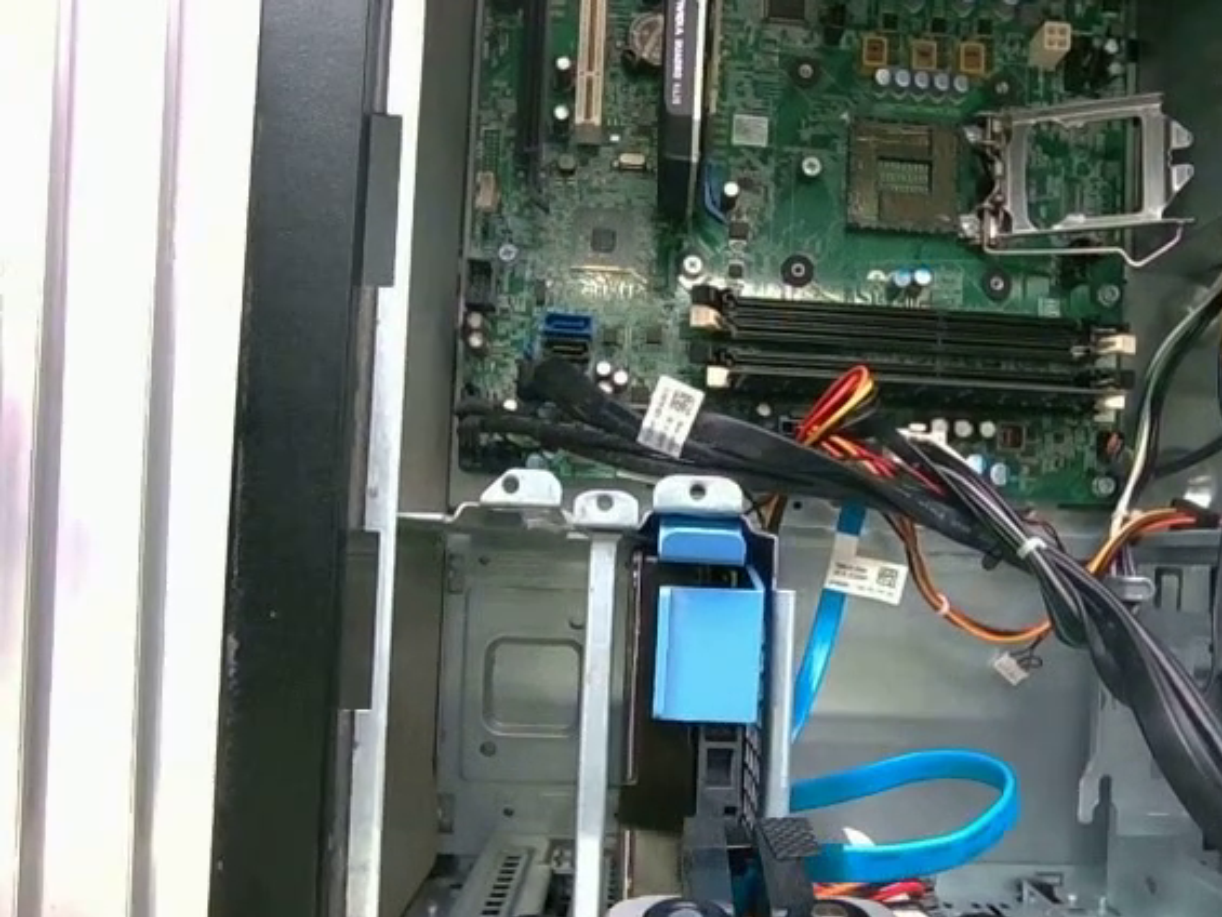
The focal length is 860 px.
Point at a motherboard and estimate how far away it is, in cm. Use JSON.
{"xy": [727, 193], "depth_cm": 30.3}
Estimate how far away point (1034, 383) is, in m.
0.311
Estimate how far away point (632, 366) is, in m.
0.308
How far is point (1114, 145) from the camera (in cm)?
32.0
